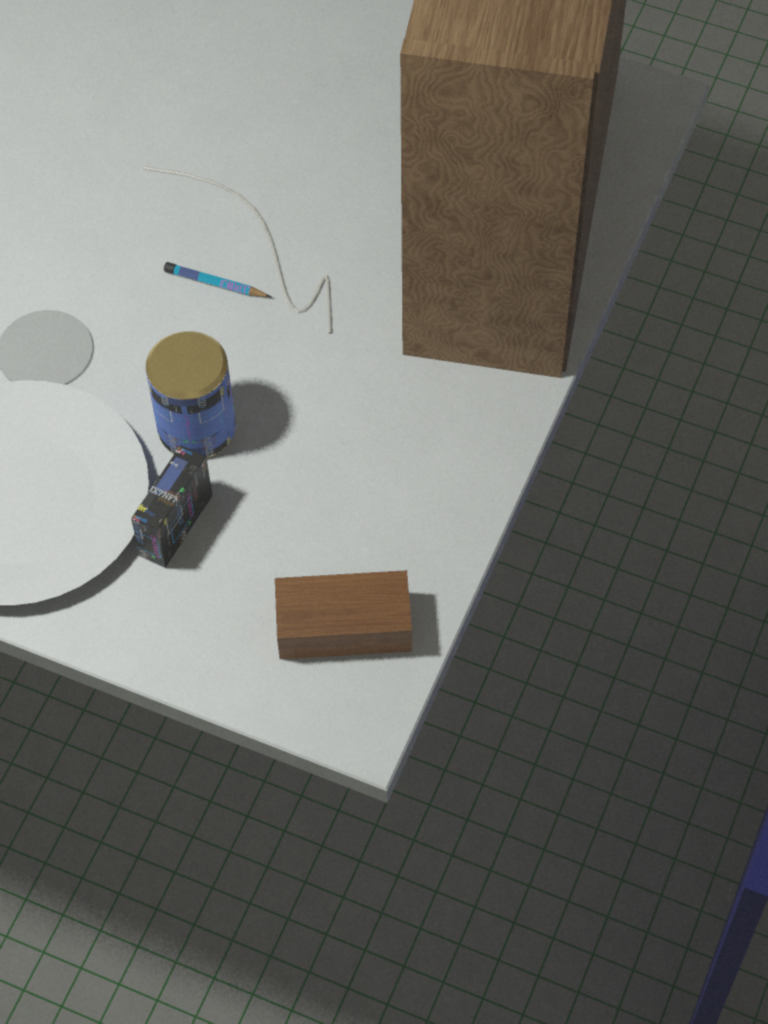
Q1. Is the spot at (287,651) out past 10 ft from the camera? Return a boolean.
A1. false

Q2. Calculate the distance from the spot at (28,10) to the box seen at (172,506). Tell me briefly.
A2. roughly 2.3 ft

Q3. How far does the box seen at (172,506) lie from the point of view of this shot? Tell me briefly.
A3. Roughly 6.1 ft from the viewpoint.

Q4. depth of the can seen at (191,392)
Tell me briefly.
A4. Around 6.2 ft.

